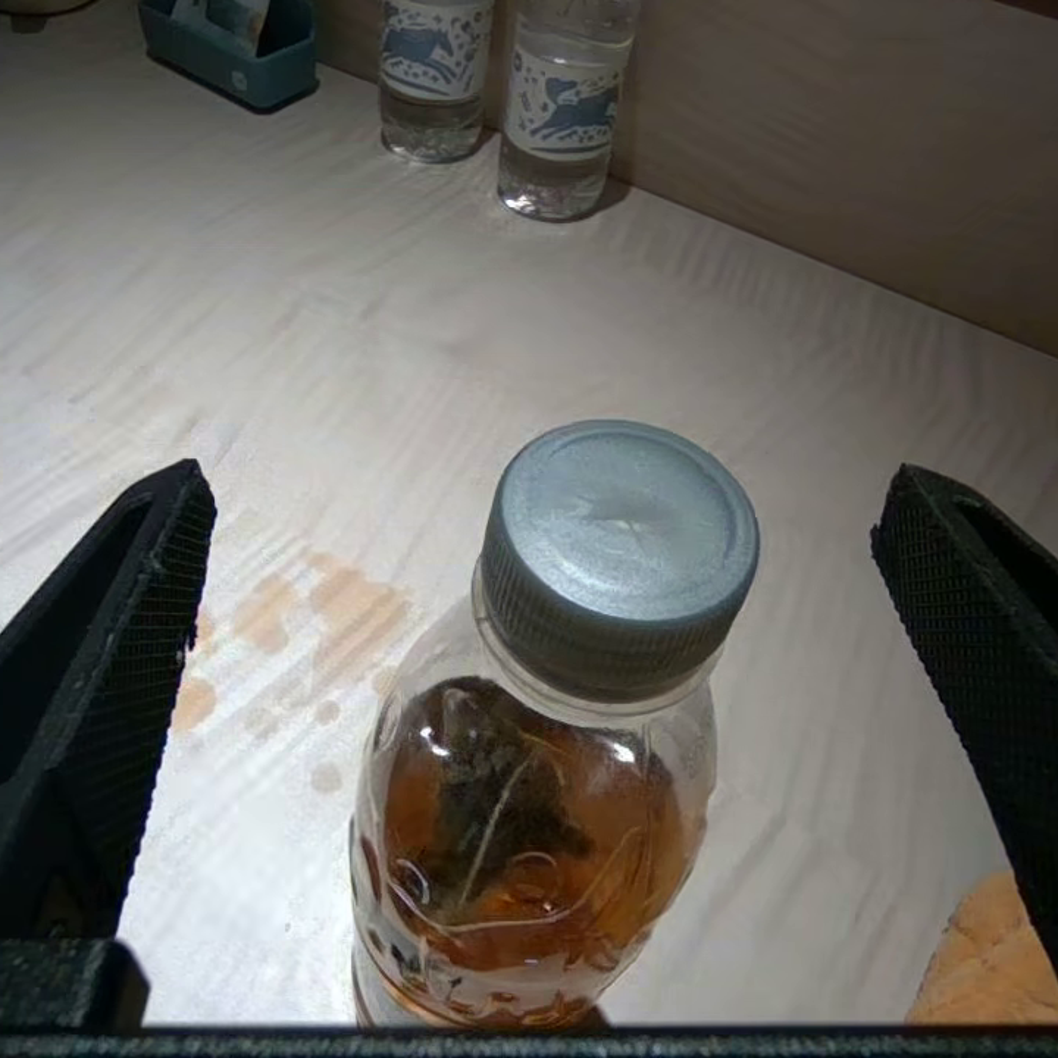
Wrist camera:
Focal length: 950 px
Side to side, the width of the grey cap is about 3.0 centimetres.
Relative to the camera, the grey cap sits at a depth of 10.5 centimetres.
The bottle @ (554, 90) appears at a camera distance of 49.2 centimetres.
